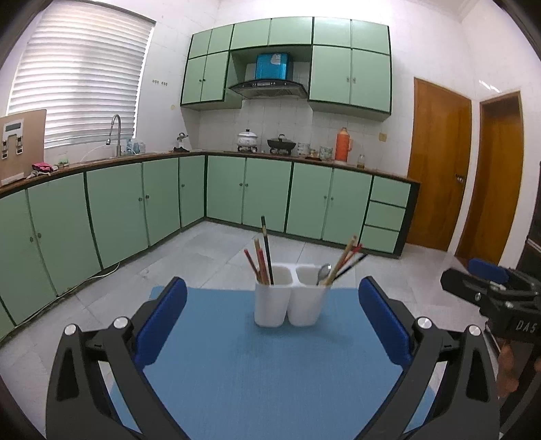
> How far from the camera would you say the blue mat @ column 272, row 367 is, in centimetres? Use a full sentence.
The range from the camera to the blue mat @ column 272, row 367 is 31.1 cm.
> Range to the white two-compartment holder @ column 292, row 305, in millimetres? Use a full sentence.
The white two-compartment holder @ column 292, row 305 appears at a camera distance of 398 mm.
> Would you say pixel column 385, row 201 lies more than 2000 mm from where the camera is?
no
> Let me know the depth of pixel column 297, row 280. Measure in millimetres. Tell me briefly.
Pixel column 297, row 280 sits 380 mm from the camera.
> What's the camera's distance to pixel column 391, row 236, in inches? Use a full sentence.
Pixel column 391, row 236 has a depth from the camera of 67.7 in.
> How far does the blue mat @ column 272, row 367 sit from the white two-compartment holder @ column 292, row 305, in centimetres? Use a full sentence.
The 3D distance between the white two-compartment holder @ column 292, row 305 and the blue mat @ column 272, row 367 comes to 13.4 cm.
